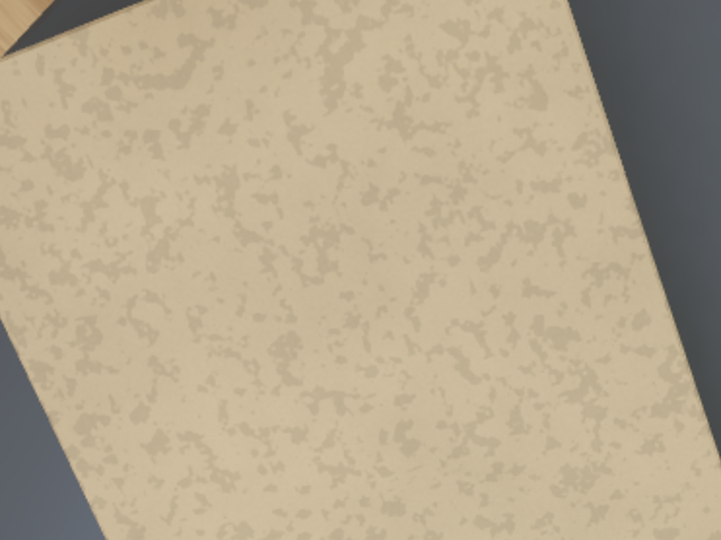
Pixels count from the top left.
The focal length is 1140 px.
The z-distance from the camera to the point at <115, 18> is 21 centimeters.
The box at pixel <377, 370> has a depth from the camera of 23 centimeters.
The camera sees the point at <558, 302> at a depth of 22 centimeters.
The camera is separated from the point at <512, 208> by 22 centimeters.
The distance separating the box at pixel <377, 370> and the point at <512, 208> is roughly 4 centimeters.
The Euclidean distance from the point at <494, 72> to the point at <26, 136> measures 9 centimeters.
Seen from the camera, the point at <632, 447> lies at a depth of 23 centimeters.
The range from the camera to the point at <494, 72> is 21 centimeters.
